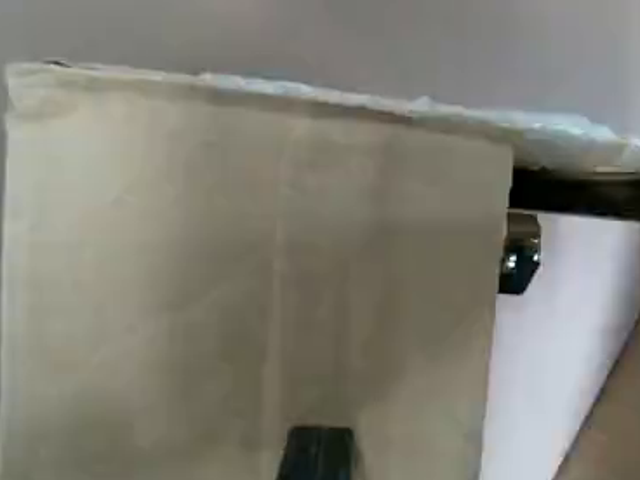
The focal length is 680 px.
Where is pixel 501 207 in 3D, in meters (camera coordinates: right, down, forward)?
(0.047, -0.008, 0.172)

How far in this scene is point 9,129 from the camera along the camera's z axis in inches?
6.02

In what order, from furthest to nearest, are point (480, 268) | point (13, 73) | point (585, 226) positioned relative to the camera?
point (585, 226) → point (480, 268) → point (13, 73)

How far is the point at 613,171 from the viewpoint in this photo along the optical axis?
8.47 inches

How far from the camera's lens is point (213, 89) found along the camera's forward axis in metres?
0.158

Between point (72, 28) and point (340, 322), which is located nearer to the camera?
point (340, 322)

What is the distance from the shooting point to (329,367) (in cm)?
16.6

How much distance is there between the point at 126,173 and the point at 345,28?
9.17 inches

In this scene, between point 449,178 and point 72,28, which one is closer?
point 449,178

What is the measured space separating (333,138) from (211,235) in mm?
37

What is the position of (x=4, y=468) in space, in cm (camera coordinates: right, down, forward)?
(-7.1, 5.2, 15.5)

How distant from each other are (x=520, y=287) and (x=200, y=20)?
8.25 inches

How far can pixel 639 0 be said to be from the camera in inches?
16.72

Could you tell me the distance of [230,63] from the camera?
0.342 metres

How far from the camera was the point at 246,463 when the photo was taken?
0.164 meters

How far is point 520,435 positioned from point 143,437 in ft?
0.509

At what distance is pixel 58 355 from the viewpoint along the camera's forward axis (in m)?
0.156

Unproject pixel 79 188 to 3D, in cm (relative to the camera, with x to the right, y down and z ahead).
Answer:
(-5.4, -1.2, 15.6)

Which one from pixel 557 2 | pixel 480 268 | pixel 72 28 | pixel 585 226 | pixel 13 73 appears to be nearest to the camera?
pixel 13 73

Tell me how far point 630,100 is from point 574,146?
287 mm

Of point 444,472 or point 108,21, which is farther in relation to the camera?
point 108,21

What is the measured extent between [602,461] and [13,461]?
8.32 inches

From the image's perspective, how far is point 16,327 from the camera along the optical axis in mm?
155
